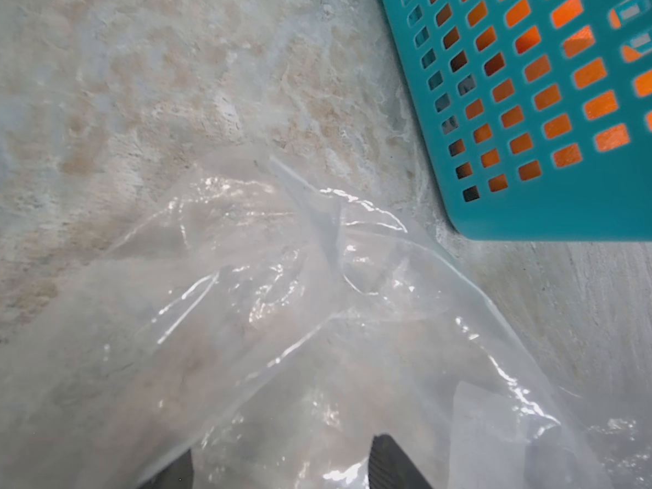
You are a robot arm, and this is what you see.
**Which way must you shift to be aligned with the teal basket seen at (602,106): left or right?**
Easy: right.

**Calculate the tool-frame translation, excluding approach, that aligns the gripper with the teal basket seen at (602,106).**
Shift 10.5 centimetres right and 6.9 centimetres up.

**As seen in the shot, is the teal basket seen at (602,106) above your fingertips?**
Yes.

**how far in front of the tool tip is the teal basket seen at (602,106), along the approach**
Approx. 6.2 centimetres.

